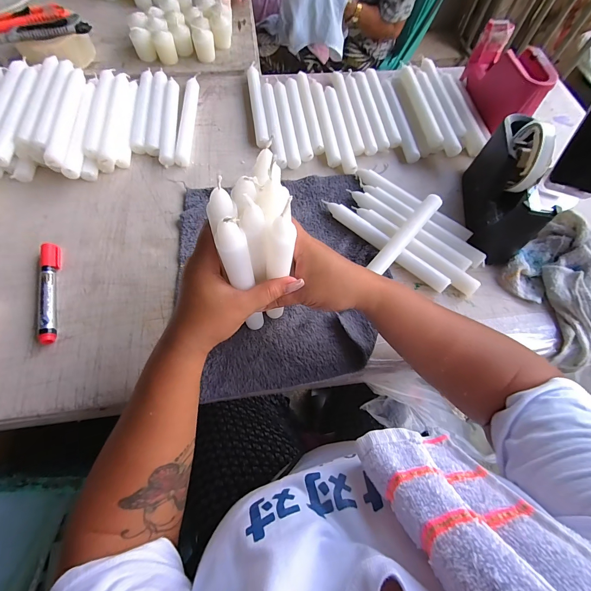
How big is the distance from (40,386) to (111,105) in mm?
439

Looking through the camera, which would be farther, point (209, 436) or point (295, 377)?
point (209, 436)

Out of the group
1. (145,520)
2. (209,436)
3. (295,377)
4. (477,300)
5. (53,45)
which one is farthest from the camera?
(53,45)

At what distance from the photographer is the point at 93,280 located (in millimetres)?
405

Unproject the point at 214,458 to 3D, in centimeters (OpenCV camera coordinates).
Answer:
(-11.9, 24.0, 45.3)

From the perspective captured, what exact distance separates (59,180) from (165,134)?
173 millimetres

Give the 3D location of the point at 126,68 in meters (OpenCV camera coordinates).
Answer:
(-0.326, -0.436, 0.593)

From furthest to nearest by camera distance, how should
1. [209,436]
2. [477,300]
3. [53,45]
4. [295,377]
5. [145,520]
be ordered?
[53,45] > [209,436] > [477,300] > [295,377] > [145,520]

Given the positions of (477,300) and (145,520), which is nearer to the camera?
(145,520)

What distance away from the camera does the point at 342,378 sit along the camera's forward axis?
372 millimetres

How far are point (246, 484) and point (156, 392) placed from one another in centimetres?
25.5

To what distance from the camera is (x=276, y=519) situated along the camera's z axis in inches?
9.13

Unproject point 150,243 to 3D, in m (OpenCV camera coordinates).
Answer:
(-0.204, -0.074, 0.434)

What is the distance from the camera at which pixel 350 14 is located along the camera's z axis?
33.22 inches

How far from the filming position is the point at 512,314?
1.341 ft

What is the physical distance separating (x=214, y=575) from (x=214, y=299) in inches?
7.88

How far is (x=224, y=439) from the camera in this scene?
469mm

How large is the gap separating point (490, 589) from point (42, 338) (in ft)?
1.46

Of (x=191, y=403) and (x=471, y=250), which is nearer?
(x=191, y=403)

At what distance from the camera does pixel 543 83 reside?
18.22 inches

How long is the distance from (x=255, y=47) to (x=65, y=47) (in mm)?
350

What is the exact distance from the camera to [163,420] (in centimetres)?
26.0

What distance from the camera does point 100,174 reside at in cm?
47.7
